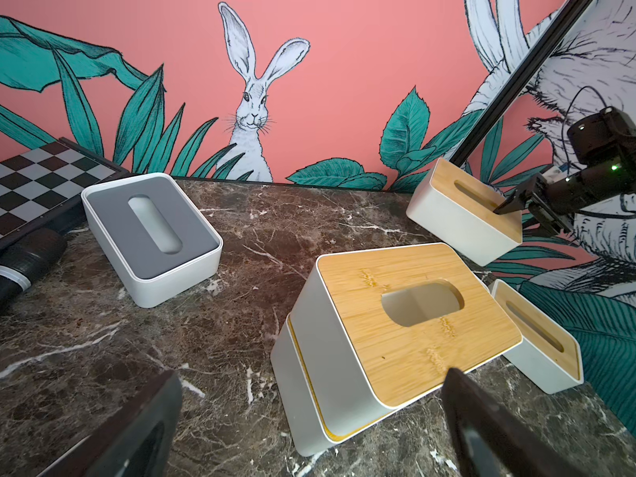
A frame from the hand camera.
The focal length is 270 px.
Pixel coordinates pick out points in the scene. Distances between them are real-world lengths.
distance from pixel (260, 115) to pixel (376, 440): 0.552 m
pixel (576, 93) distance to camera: 0.629 m
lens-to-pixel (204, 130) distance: 0.519 m
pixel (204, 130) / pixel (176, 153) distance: 0.073 m
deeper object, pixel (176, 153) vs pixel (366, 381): pixel (176, 153)
